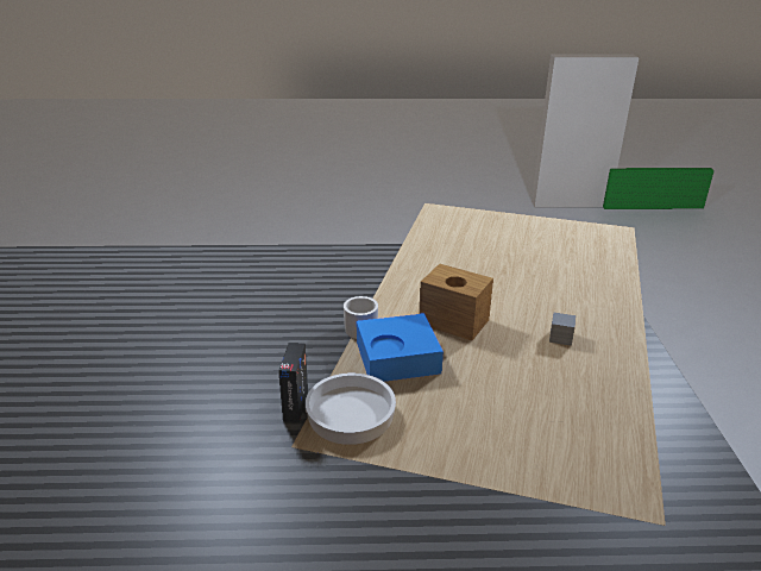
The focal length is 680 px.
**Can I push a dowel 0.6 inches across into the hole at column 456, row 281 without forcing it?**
Yes.

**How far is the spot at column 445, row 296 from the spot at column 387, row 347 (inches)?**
4.6

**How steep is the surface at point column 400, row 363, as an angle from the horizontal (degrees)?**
89

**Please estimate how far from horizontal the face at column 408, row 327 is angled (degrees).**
0

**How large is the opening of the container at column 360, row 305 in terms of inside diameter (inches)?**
1.6

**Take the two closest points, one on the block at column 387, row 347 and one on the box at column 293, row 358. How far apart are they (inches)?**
3.1

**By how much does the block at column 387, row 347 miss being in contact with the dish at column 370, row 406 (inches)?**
0.4

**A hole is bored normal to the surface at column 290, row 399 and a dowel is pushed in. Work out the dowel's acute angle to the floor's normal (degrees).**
90

